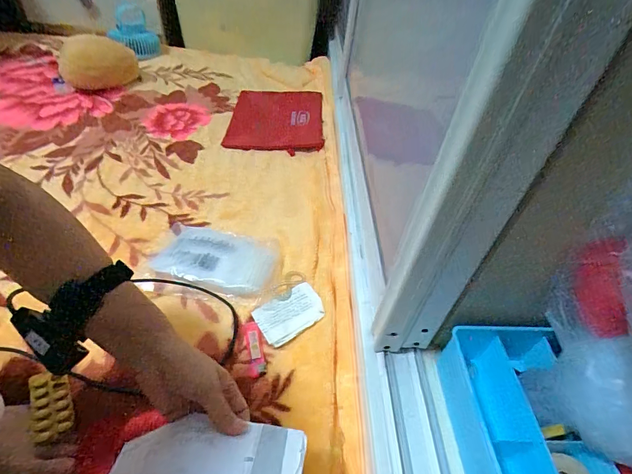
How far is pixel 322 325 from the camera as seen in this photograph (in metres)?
0.53

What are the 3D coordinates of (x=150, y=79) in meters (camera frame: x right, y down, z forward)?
(-0.504, -0.481, 1.080)

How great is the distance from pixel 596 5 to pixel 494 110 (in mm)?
68

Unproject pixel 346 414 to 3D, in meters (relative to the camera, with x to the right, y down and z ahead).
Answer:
(0.038, 0.222, 0.442)

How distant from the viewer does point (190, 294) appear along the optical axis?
1.801ft

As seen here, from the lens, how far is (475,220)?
30.5cm

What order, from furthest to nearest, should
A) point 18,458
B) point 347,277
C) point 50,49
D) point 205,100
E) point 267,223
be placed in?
point 50,49 → point 205,100 → point 267,223 → point 347,277 → point 18,458

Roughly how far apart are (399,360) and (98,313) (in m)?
0.34

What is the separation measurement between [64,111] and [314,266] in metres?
0.82

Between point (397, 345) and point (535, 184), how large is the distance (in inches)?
10.09

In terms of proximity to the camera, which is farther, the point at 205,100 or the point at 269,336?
the point at 205,100

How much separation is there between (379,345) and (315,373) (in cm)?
9.8

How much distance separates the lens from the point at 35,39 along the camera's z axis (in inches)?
45.06

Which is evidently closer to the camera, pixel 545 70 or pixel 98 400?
pixel 545 70

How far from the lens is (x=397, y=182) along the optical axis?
934 millimetres

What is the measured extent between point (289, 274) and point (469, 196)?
0.36m

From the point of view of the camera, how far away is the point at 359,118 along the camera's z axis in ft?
3.63

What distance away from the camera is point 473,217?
303 mm

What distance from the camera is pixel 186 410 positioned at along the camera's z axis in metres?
0.35

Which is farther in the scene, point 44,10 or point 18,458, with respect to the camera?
point 44,10

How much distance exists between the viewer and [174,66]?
106.6cm

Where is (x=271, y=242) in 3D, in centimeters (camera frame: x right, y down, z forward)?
(-8.2, 0.9, 65.4)

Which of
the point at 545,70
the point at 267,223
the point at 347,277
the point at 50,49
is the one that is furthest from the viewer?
the point at 50,49
